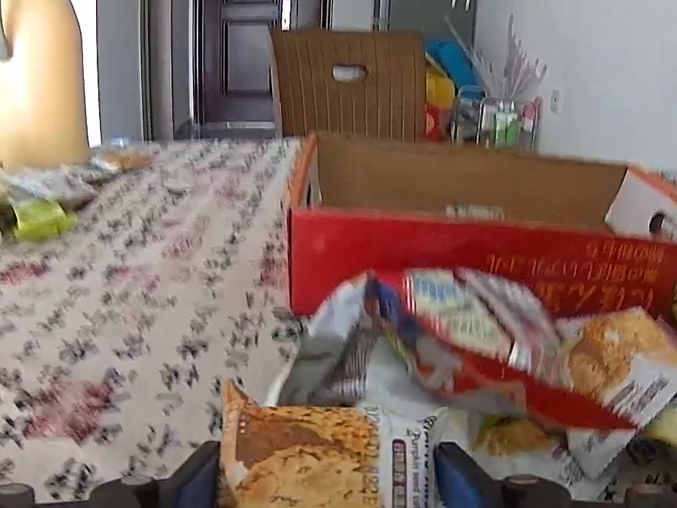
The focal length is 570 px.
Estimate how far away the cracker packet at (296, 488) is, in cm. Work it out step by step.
Physical size ≈ 5.1 cm
Endpoints: (219, 487), (431, 491)
Size in pixels = √((431 - 219)² + (491 - 487)²) = 212 px
Distance = focal length · physical size / size in pixels = 570 · 5.1 / 212 = 13.7 cm
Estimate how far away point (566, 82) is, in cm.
184.6
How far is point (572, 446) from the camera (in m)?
0.229
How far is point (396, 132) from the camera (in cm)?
136.1
